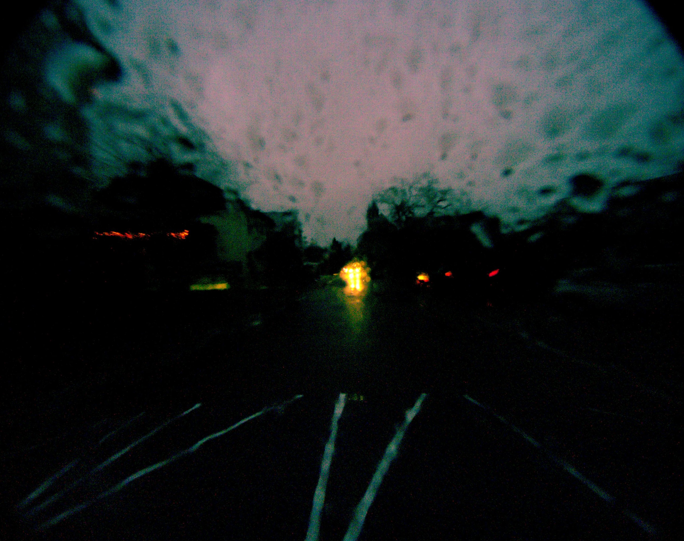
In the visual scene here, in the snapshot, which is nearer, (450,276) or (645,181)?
(450,276)

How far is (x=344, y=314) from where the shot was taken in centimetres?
877

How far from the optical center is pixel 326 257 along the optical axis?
200 feet

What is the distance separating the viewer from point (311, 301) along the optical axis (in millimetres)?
12290

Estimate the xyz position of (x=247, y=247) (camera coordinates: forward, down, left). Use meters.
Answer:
(20.04, -2.10, 7.98)

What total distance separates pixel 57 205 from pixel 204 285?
1034cm

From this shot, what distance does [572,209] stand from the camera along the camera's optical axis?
28392mm

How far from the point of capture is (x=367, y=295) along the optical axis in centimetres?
1413

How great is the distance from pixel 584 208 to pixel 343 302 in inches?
1270

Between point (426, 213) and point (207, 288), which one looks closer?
point (207, 288)

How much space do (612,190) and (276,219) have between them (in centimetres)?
4099

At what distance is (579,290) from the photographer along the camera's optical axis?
7359 millimetres

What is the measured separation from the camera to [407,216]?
2873 cm

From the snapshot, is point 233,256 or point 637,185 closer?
point 233,256

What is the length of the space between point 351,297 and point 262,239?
14717mm

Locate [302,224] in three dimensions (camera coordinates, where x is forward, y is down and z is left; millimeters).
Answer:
(26815, -5365, 4545)

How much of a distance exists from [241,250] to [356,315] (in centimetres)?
1382

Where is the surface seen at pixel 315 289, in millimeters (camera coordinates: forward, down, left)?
(19060, 1301, 2193)

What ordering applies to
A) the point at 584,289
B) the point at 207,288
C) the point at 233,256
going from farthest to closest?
the point at 233,256, the point at 207,288, the point at 584,289

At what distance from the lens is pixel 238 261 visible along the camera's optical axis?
1890cm

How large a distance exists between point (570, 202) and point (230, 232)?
126 feet

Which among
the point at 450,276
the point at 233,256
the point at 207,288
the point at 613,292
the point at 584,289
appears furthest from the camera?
the point at 233,256

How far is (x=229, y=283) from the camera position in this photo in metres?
15.8
